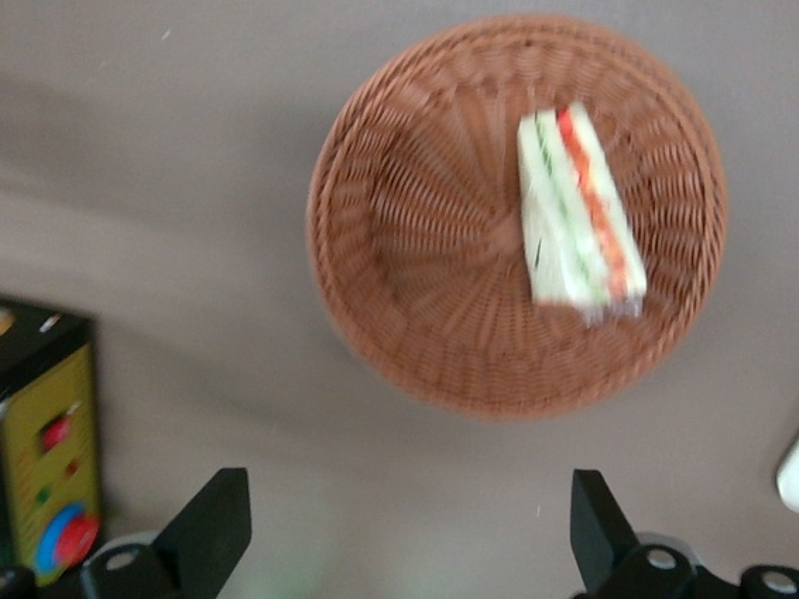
(1) Tell me how wide the basket is.
Solution: 28.7 cm
(2) I'd like the distance from the camera to the basket.
Solution: 42.2 cm
